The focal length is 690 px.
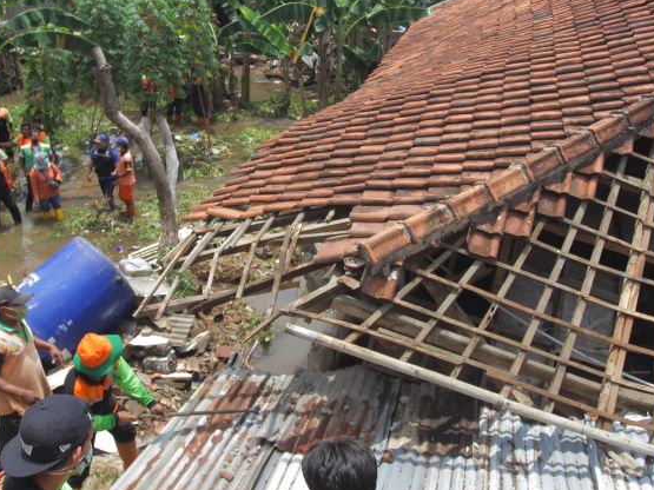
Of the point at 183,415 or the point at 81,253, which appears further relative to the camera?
the point at 81,253

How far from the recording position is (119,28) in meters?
13.2

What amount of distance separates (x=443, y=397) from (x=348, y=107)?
177 inches

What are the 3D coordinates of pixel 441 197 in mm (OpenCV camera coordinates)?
(801, -339, 4831)

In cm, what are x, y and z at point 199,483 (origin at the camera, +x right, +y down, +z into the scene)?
(-78, 145, 433)

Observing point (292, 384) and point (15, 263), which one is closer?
point (292, 384)

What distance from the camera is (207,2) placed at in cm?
1669

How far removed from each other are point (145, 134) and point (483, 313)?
19.3 ft

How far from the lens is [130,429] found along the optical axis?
204 inches

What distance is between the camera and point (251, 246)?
551 centimetres

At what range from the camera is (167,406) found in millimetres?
6770

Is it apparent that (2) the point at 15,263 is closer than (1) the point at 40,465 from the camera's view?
No

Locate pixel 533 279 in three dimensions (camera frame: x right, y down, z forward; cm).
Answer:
(128, 21, 429)

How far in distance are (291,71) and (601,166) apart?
62.0 feet

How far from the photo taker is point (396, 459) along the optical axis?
4.24m

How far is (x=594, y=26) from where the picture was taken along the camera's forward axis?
7129mm

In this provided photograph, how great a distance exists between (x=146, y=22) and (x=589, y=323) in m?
10.8

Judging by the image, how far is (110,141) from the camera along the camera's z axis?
488 inches

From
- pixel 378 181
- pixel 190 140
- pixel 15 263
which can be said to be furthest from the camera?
pixel 190 140

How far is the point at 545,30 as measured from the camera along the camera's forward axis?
7.91 meters

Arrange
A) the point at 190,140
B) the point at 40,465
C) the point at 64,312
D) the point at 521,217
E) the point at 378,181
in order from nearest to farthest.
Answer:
the point at 40,465 → the point at 521,217 → the point at 378,181 → the point at 64,312 → the point at 190,140

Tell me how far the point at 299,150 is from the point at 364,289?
9.90ft

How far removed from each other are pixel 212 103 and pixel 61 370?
13.0 meters
